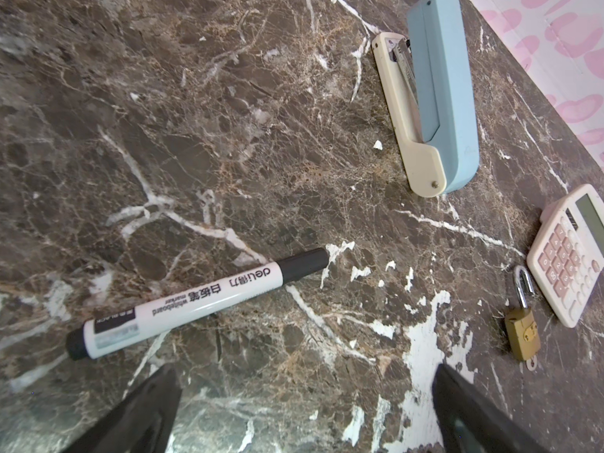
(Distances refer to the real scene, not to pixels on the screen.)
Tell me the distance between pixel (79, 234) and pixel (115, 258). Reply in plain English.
Best guess: 0.020 m.
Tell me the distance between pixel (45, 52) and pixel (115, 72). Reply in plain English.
Best guess: 0.030 m.
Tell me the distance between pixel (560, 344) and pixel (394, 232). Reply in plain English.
Best guess: 0.309 m.
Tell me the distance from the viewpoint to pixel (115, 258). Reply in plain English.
Its depth is about 0.140 m.
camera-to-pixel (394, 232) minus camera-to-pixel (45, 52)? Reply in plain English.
Around 0.096 m deeper.
